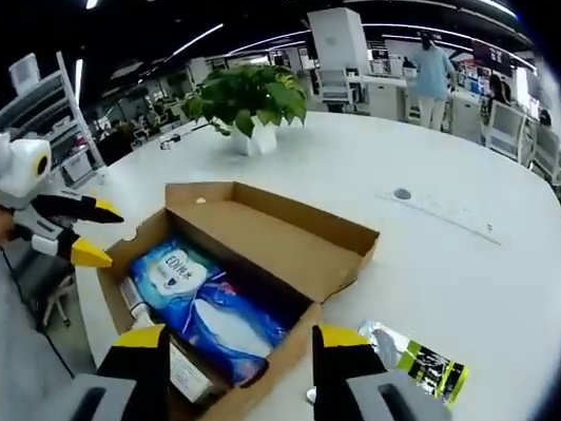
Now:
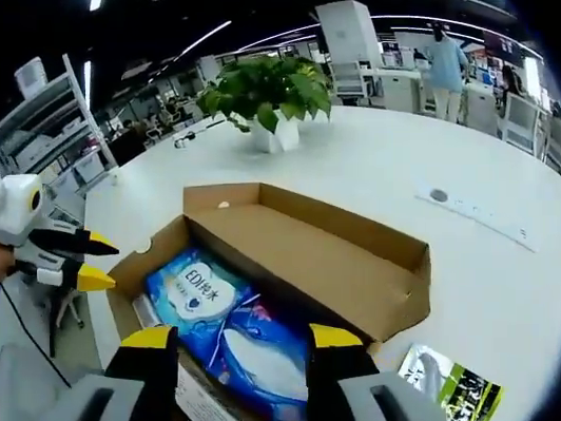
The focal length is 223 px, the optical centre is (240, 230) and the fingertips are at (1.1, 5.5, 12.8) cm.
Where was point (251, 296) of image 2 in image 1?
[219, 273]
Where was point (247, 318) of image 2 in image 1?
[215, 291]
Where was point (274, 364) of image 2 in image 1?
[235, 327]
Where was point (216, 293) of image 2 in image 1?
[191, 274]
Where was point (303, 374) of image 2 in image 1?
[258, 335]
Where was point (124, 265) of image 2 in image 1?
[114, 250]
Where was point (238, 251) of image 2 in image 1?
[213, 239]
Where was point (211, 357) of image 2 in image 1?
[184, 325]
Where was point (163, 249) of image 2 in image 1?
[147, 238]
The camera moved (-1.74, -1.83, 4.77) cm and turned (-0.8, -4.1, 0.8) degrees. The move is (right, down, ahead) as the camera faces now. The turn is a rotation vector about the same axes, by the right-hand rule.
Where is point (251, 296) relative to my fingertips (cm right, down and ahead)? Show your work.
Same point in image 1: (219, 273)
Lens distortion: small
Corrected for the turn = (219, 273) rotated by (0.8, 4.1, -0.8) degrees = (236, 270)
Disparity in y = 270 - 296 = -26 px
Pixels from centre = 270 - 230 = 40 px
Depth = (focal length × move down - pixels from centre × move ahead) / disparity = (223 × (-1.83) - 40 × 4.77) / (-26) = (-408.09 - 190.8) / (-26) = -598.89 / (-26) = 23.0 cm
Right of the camera ≈ 1.2 cm
Down from the camera ≈ 7.0 cm
Offset = (right, down, depth) - fingertips = (1.2, 7.0, 23.0) - (1.1, 5.5, 12.8) = (0.1, 1.5, 10.2) cm
Would closing now pinch that exact spot? no
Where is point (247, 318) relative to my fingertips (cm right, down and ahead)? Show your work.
Same point in image 1: (215, 291)
Lens distortion: too large to triangulate
Depth ≈ 21.0 cm
Right of the camera ≈ 0.7 cm
Down from the camera ≈ 8.7 cm
Offset = (right, down, depth) - fingertips = (0.7, 8.7, 21.0) - (1.1, 5.5, 12.8) = (-0.4, 3.2, 8.2) cm
Would closing now pinch that exact spot? no
